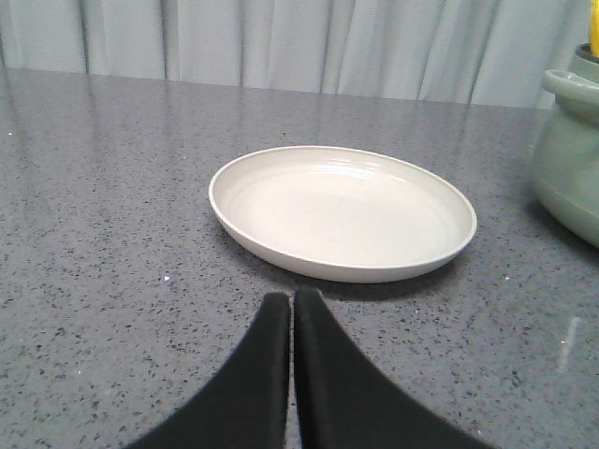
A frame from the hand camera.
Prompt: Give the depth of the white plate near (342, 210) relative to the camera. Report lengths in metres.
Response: The depth is 0.370 metres.

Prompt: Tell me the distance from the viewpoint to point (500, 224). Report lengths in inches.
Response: I'd estimate 15.1 inches.

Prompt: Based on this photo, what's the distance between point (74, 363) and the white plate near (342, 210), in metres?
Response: I get 0.218 metres.

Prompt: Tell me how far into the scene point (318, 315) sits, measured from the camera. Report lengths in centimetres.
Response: It's roughly 10.0 centimetres from the lens.

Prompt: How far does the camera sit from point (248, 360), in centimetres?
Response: It's 8.4 centimetres away.

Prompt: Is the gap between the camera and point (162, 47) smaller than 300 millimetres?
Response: no

